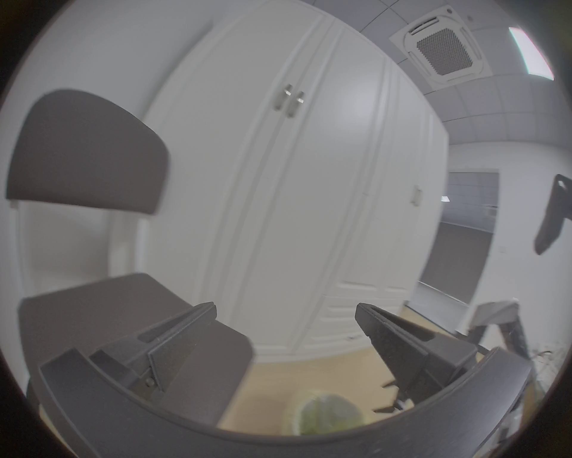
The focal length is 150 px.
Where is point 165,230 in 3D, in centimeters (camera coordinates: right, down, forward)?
(-34.3, 0.1, 37.4)

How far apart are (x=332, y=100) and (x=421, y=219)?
0.830 m

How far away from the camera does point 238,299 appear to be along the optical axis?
487 millimetres

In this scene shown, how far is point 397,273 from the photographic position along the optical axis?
2.497ft

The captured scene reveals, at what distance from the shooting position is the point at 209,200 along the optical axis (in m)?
0.400

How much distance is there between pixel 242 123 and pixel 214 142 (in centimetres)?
9.6

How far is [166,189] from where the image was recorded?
0.354 metres

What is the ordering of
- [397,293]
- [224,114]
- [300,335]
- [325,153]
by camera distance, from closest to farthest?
1. [224,114]
2. [325,153]
3. [300,335]
4. [397,293]

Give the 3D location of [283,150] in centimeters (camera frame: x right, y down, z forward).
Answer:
(-0.7, -23.7, 43.3)

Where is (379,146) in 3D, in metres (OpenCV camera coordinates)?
(0.395, -0.351, 0.539)

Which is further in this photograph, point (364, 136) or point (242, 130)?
point (364, 136)

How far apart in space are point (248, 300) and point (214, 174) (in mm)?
418

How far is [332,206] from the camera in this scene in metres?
0.523

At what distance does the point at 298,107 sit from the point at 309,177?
0.770ft

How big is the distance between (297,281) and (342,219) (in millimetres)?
282

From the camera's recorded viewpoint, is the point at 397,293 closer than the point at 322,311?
No

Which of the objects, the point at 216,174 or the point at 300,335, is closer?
the point at 216,174

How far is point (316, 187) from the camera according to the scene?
1.606 ft

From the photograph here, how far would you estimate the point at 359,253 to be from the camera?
61.5cm

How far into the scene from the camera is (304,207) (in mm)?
491

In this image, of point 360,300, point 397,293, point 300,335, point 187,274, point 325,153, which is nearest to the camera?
point 187,274

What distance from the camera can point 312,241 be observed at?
527mm

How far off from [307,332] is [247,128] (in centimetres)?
82.6
